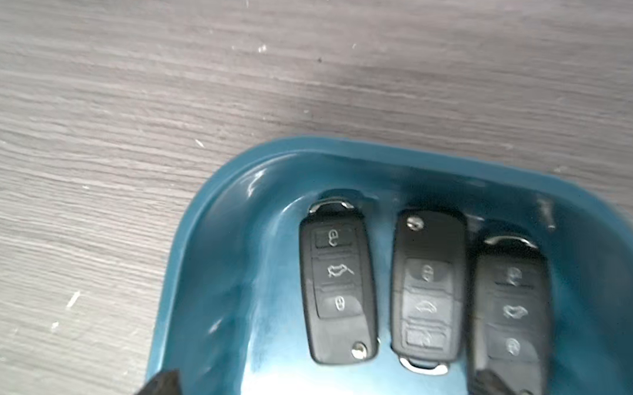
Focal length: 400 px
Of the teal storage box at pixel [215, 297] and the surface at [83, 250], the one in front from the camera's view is the teal storage box at pixel [215, 297].
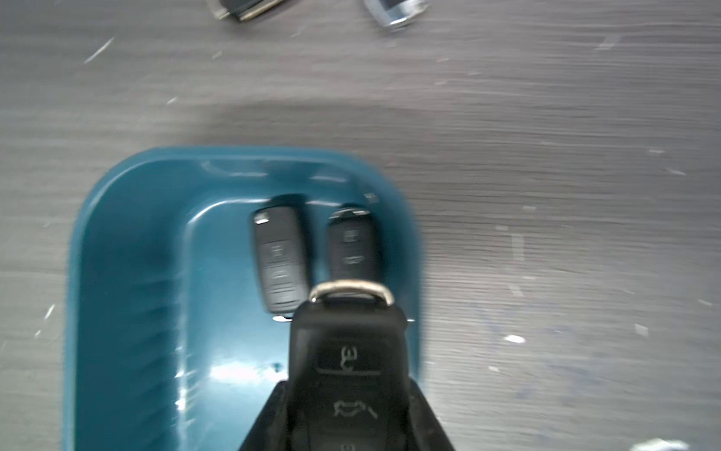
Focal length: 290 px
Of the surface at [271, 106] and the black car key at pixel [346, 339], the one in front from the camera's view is the black car key at pixel [346, 339].
